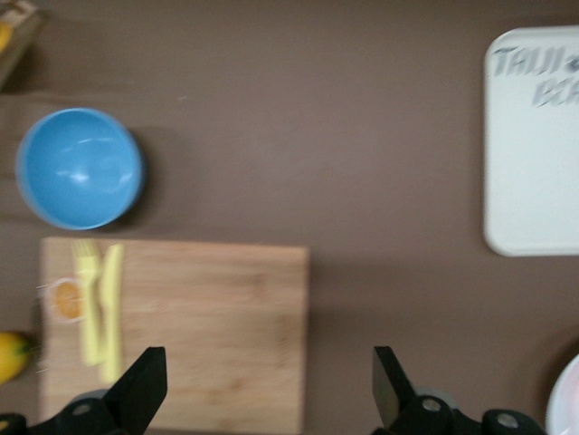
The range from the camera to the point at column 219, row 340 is 0.432m.
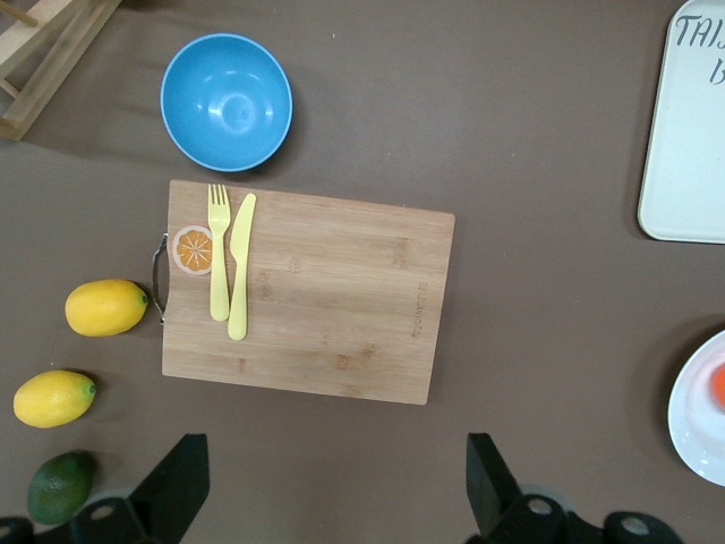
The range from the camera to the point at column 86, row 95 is 0.494m.
